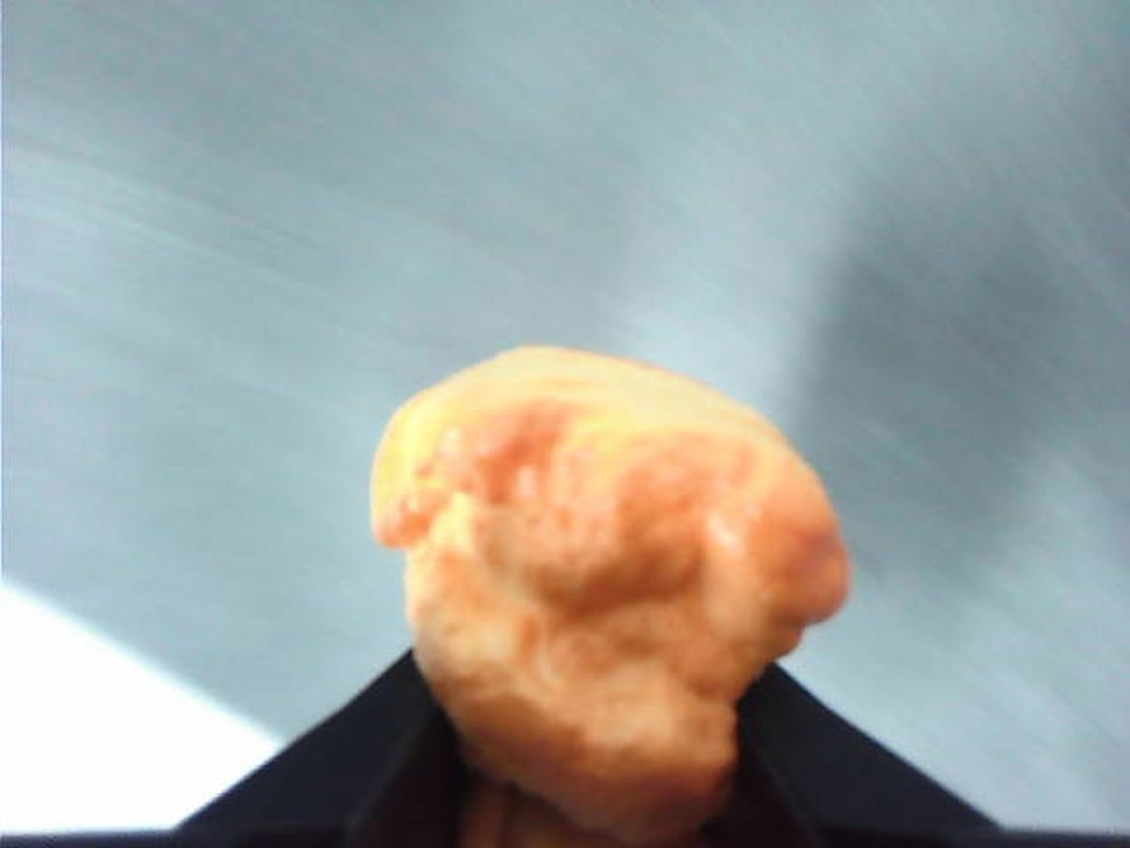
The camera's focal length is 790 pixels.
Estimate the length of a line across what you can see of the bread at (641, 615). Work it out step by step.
True size ≈ 5.3 cm
Opposite edges: (498, 357), (731, 776)
Size in the image = √((731 - 498)² + (776 - 357)²) = 479 px
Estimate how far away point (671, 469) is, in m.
0.079
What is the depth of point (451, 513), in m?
0.079
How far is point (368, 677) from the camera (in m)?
0.257
